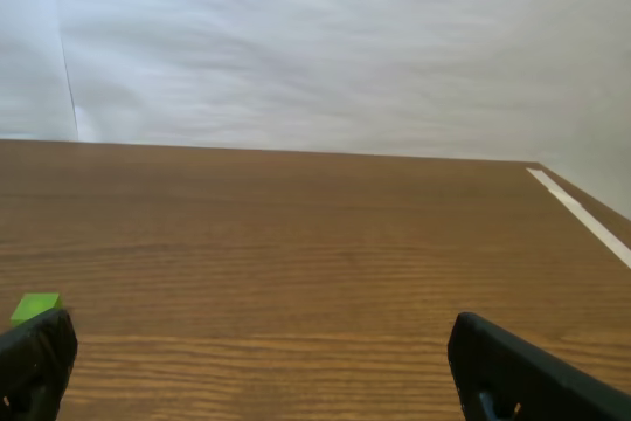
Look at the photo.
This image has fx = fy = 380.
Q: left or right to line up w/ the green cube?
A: Hmm, left.
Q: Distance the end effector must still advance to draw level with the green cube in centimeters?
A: About 12.4 cm along the axis.
